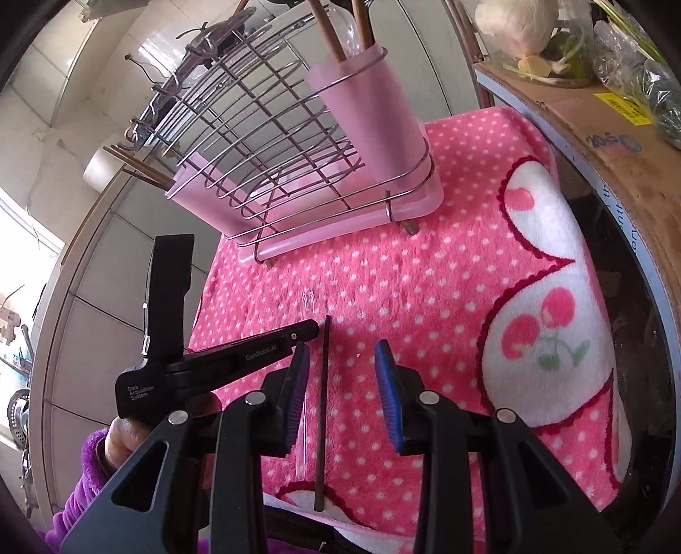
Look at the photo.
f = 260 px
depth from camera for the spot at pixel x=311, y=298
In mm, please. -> I'd say 279 millimeters.
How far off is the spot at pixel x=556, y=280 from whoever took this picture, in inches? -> Looks like 6.0 inches.
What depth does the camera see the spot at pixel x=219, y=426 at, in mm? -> 64 millimeters, roughly.
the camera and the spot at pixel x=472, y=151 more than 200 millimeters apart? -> Yes
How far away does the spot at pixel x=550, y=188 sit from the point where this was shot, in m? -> 0.175 meters, roughly.
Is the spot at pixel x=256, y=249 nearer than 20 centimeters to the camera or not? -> No
